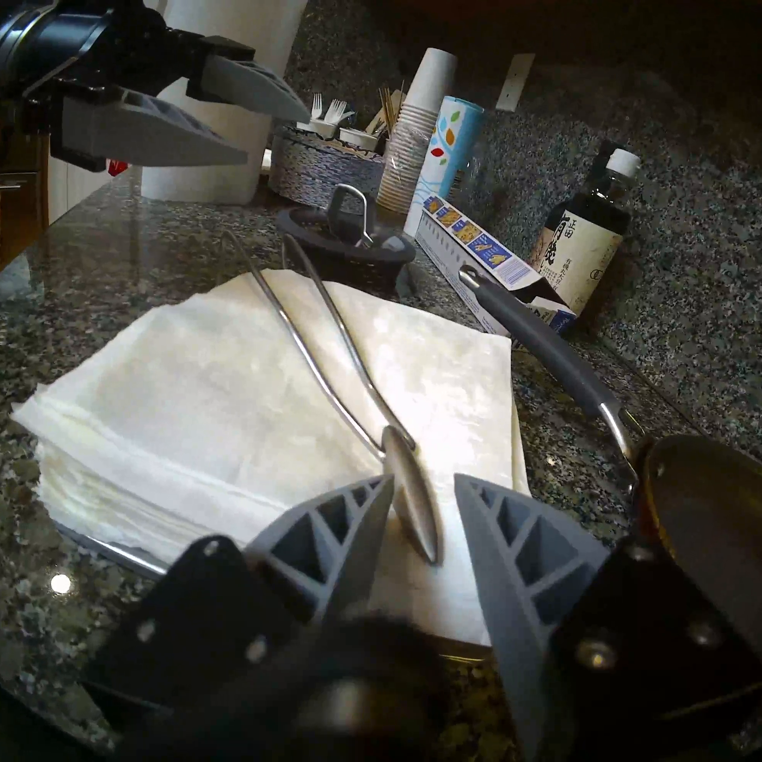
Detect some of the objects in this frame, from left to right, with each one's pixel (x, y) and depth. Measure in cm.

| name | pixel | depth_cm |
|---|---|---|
| white paper towel stack | [203, 415] | 12.5 |
| gray woven basket | [306, 168] | 50.5 |
| paper cup stack | [405, 151] | 66.2 |
| metal tongs | [412, 503] | 12.2 |
| blue and white box | [452, 240] | 44.8 |
| colorful cylindrical container | [459, 122] | 50.3 |
| dark sauce bottle | [591, 226] | 36.0 |

